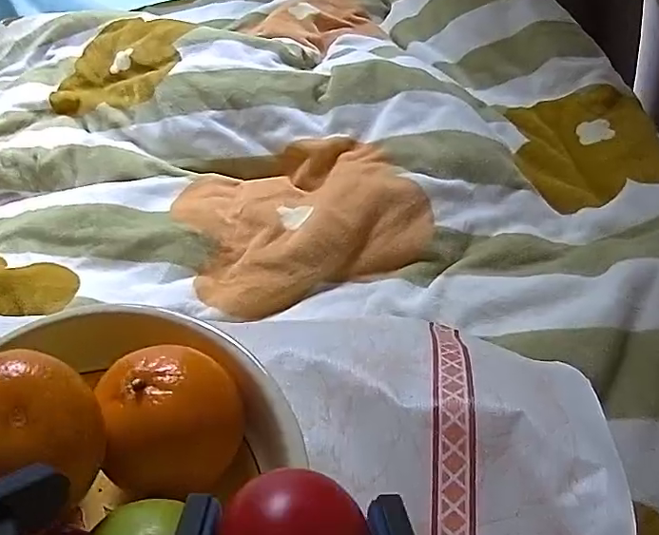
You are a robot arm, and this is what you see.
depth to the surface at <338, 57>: 77 cm
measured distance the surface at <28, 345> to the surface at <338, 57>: 63 cm
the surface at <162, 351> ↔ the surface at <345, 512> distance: 13 cm
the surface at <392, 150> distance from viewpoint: 63 cm
